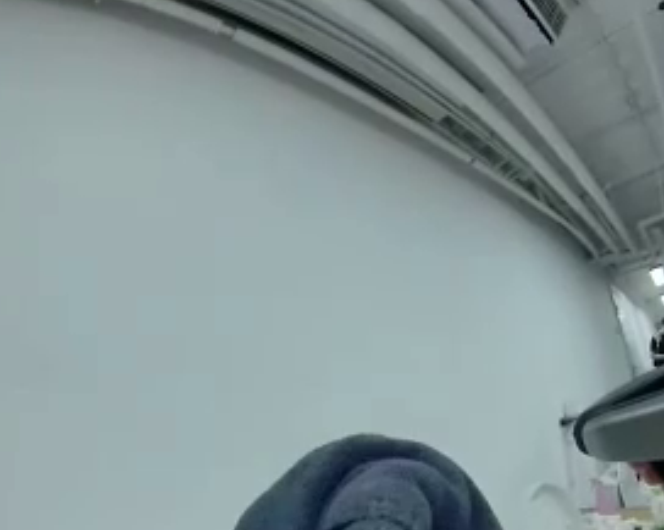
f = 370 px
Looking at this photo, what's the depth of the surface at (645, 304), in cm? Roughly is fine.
426 centimeters.
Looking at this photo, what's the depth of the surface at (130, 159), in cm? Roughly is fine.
85 centimeters.
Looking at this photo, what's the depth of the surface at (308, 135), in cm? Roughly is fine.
130 centimeters.
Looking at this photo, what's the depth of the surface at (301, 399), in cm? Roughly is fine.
84 centimeters.
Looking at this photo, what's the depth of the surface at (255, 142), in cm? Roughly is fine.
113 centimeters.
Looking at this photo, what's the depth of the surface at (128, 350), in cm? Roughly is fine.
66 centimeters.
